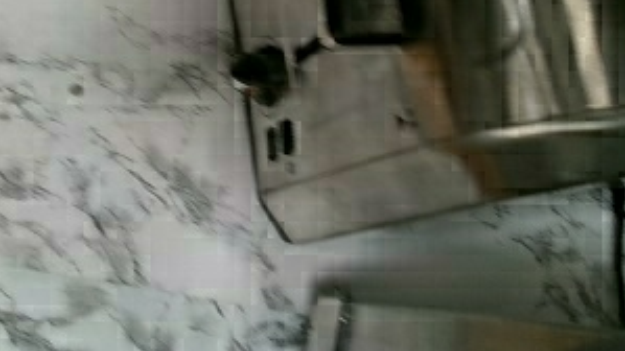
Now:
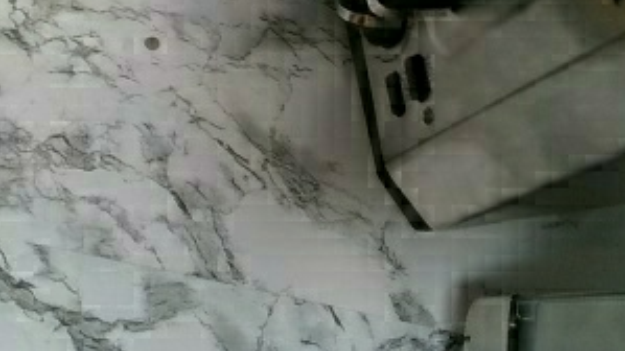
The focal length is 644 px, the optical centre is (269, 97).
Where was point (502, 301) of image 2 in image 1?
[335, 303]
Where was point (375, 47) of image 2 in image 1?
[258, 104]
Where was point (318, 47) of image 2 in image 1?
[217, 89]
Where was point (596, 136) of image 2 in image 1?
[389, 206]
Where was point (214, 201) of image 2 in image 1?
[125, 221]
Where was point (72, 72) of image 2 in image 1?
[7, 116]
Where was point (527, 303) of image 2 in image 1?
[354, 306]
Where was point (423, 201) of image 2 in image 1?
[288, 225]
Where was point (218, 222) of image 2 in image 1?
[128, 238]
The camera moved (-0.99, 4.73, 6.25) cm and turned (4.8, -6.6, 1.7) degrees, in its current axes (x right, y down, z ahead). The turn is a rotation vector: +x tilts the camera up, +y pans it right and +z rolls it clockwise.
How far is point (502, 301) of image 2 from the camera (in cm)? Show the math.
Match in image 1: (335, 303)
Lens distortion: small
Corrected for the turn = (335, 303) rotated by (-4.8, 6.6, -1.7) degrees = (422, 366)
Parallax in x = 422 - 502 = -80 px
Pixels from centre = 422 - 269 = 153 px
Depth = (focal length × move right - pixels from centre × move ahead) / parallax = (644 × (-0.99) - 153 × 6.25) / (-80) = (-637.56 - 956.25) / (-80) = -1593.81 / (-80) = 19.9 cm
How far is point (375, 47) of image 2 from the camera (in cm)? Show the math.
Match in image 1: (258, 104)
Lens distortion: small
Corrected for the turn = (258, 104) rotated by (-4.8, 6.6, -1.7) degrees = (334, 158)
Parallax in y = 158 - 47 = 111 px
Pixels from centre = 158 - 97 = 61 px
Depth = (focal length × move down - pixels from centre × move ahead) / parallax = (644 × 4.73 - 61 × 6.25) / 111 = (3046.12 - 381.25) / 111 = 2664.87 / 111 = 24.0 cm
